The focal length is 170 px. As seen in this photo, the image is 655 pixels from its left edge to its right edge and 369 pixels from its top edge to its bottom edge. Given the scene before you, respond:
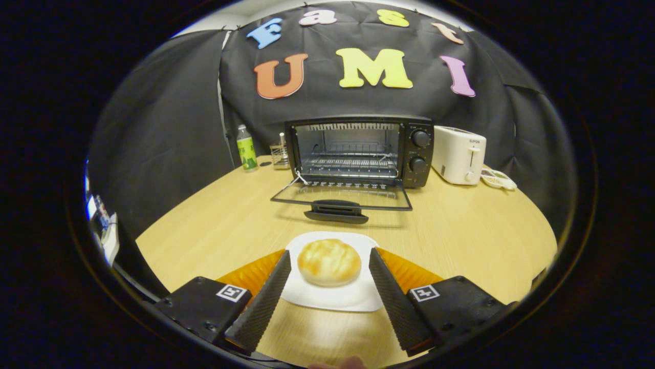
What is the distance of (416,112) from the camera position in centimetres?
61.1

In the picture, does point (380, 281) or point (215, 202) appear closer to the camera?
point (380, 281)

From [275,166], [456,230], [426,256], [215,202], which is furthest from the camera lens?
[275,166]

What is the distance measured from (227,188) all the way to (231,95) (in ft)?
2.30

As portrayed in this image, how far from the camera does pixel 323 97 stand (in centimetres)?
66.1

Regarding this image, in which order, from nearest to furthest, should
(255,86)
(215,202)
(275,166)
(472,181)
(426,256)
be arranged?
(426,256)
(472,181)
(215,202)
(275,166)
(255,86)

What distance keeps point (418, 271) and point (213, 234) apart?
0.37m

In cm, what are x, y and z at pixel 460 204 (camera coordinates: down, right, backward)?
(4.7, 29.7, -29.1)

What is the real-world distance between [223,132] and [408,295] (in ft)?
3.52

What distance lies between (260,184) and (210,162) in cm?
53.5

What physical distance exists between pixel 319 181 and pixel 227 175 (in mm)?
454

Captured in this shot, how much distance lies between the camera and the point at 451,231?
8.90 inches

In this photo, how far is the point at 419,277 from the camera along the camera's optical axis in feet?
0.28

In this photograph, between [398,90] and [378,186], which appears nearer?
[378,186]

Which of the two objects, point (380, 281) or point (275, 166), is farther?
point (275, 166)

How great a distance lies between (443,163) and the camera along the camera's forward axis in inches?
15.51

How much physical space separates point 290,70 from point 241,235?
2.831 ft

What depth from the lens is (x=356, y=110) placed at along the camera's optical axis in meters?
0.67

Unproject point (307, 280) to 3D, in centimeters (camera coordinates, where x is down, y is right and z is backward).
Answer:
(14.0, -3.2, -18.0)

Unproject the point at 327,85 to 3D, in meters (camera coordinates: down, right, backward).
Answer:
(-0.546, -0.023, -0.634)

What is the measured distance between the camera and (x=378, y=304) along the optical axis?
13.6 cm

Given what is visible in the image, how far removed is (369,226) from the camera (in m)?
0.28

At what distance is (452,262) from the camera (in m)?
0.17
